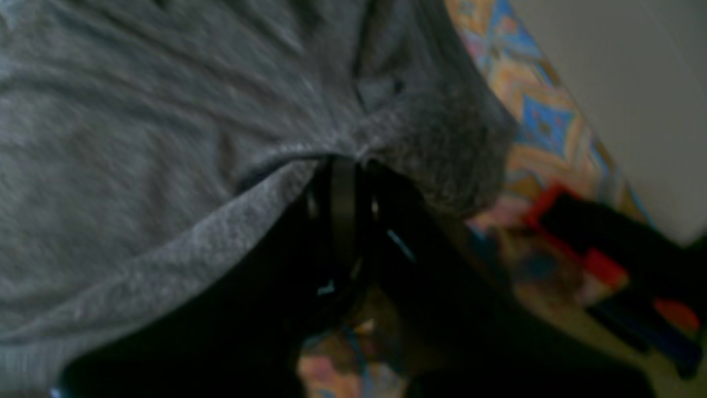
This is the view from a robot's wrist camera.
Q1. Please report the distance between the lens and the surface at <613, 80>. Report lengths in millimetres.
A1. 172 millimeters

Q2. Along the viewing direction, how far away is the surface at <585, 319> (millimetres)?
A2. 152 millimeters

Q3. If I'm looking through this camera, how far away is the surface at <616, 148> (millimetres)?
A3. 166 millimeters

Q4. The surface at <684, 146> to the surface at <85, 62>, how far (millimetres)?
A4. 349 millimeters

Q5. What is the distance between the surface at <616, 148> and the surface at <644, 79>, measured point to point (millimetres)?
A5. 47 millimeters

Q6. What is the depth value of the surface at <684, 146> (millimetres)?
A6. 164 millimeters

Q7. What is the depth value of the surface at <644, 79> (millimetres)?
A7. 171 millimeters

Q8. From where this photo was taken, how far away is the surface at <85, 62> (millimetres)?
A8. 180 millimeters

